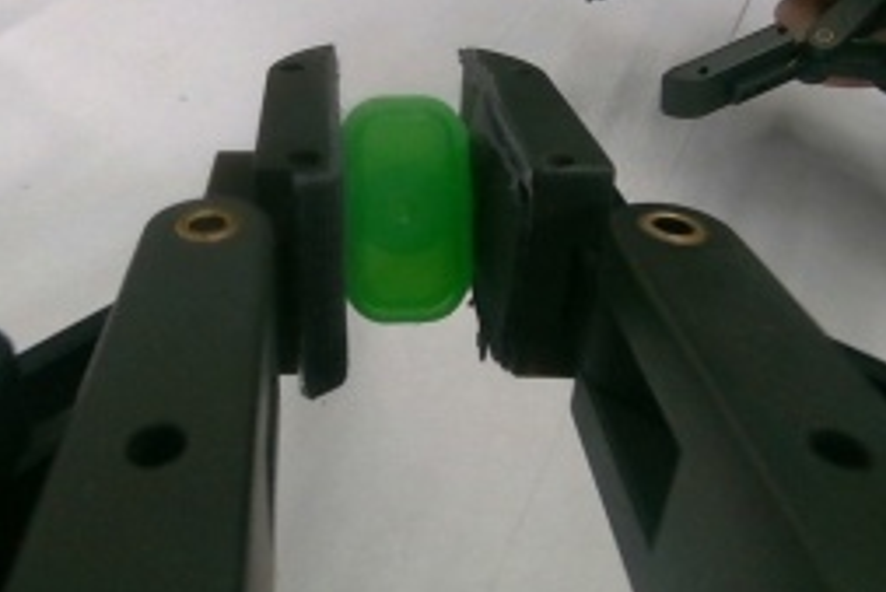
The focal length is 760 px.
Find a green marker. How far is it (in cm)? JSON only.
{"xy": [404, 141], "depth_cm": 10.2}
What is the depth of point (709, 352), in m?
0.061
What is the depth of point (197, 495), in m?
0.049
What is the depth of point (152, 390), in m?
0.057
